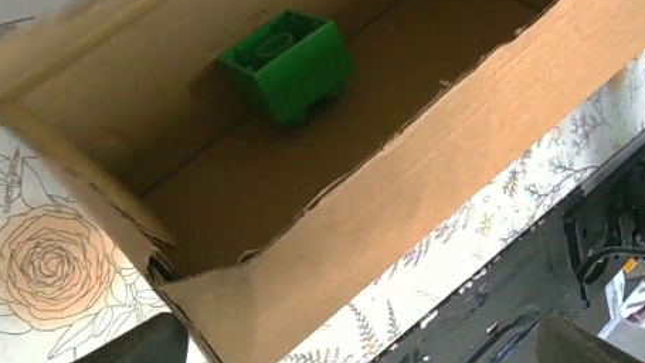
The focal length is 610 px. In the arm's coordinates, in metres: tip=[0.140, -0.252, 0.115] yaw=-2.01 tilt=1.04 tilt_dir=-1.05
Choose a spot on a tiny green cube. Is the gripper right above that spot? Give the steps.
Tiny green cube: at (291, 67)
Going straight down, the gripper lands at: (165, 277)
Gap right in the image ≈ 0.023 m
Gap up in the image ≈ 0.073 m
Image right, in the arm's axes = (cos(yaw), sin(yaw)) = (cos(-2.01), sin(-2.01)) = (-0.425, -0.905)
Image up, in the arm's axes = (-sin(yaw), cos(yaw)) = (0.905, -0.425)
Move = gap right · image right + gap up · image up = 0.023 · (-0.425, -0.905) + 0.073 · (0.905, -0.425) = (0.056, -0.052) m
Goal = tip + move = (0.140, -0.252) + (0.056, -0.052) = (0.196, -0.304) m
Length of the move = √(0.056² + (-0.052)²) = 0.076 m
Lined up (within 0.02 m)? 0.076 ≥ 0.02, so no
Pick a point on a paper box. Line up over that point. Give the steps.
Paper box: at (393, 169)
Going straight down, the gripper lands at: (165, 277)
Gap right in the image ≈ -0.003 m
Gap up in the image ≈ 0.036 m
Image right, in the arm's axes = (cos(yaw), sin(yaw)) = (cos(-2.01), sin(-2.01)) = (-0.425, -0.905)
Image up, in the arm's axes = (-sin(yaw), cos(yaw)) = (0.905, -0.425)
Move = gap right · image right + gap up · image up = -0.003 · (-0.425, -0.905) + 0.036 · (0.905, -0.425) = (0.034, -0.013) m
Goal = tip + move = (0.140, -0.252) + (0.034, -0.013) = (0.174, -0.265) m
Length of the move = √(0.034² + (-0.013)²) = 0.036 m
Lined up to begin with (within 0.02 m)? 0.036 ≥ 0.02, so no
